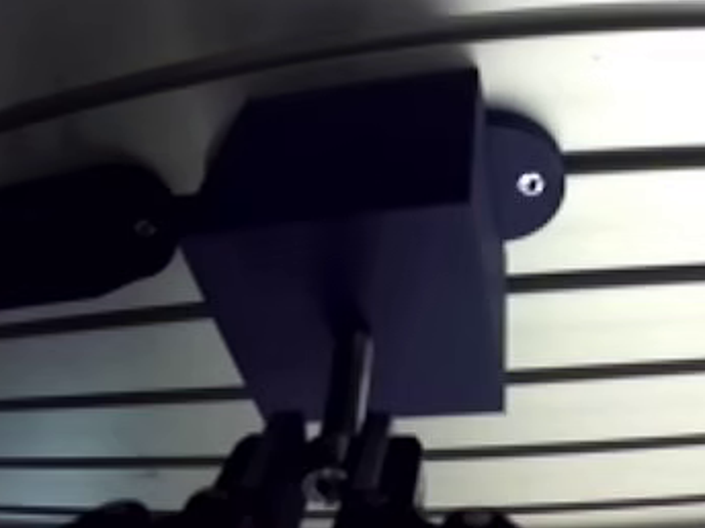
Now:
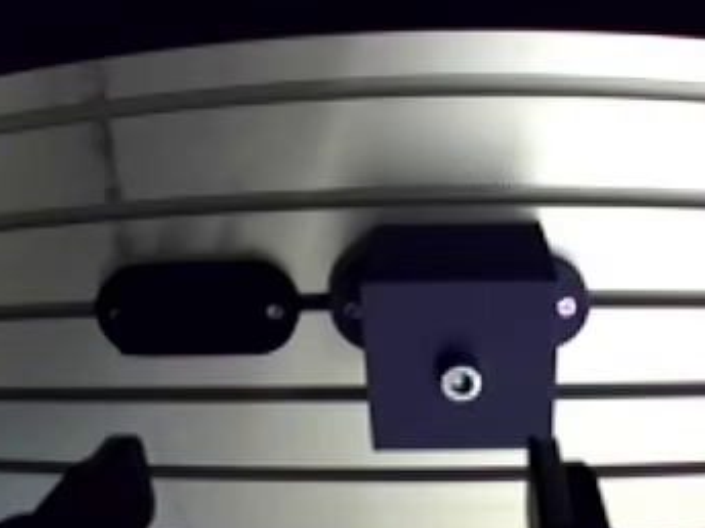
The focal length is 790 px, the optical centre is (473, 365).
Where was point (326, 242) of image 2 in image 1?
[193, 126]
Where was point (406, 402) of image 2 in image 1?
[291, 369]
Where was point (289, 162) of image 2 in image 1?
[115, 40]
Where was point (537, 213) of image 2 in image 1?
[477, 53]
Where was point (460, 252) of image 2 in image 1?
[338, 146]
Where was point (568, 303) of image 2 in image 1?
[533, 180]
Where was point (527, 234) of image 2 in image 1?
[452, 93]
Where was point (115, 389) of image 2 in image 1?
[13, 325]
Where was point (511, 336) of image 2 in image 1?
[414, 281]
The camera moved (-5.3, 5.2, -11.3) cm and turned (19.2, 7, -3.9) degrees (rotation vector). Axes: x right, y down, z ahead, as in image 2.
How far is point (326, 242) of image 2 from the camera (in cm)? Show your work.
Match in image 1: (193, 126)
Lens distortion: too large to triangulate
Estimated depth ≈ 35.4 cm
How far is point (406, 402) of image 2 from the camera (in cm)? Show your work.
Match in image 1: (291, 369)
Lens distortion: small
Without the rotation = (291, 369) rotated by (-19.2, -7, 3.9) degrees = (161, 633)
Disparity in x = 161 - 406 = -245 px
Pixels from centre = 161 - 473 = -312 px
Depth = (focal length * move right - pixels from centre * move ahead) / disparity = (790 * (-5.3) - (-312) * (-11.3)) / (-245) = (-4187 - 3525.6) / (-245) = -7712.6 / (-245) = 31.5 cm
